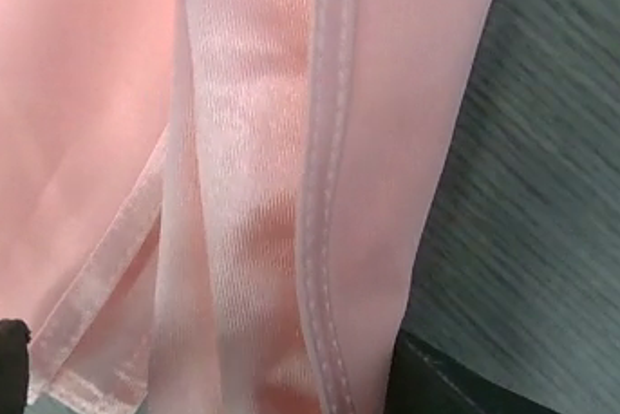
Input: How far do I shift left or right to line up with the glossy pale-pink satin napkin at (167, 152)? I need it in centimetres.
Output: left 0.6 centimeters
Input: How far ahead along the tool axis is the glossy pale-pink satin napkin from the TCP? I need it in centimetres.
Output: 2.4 centimeters
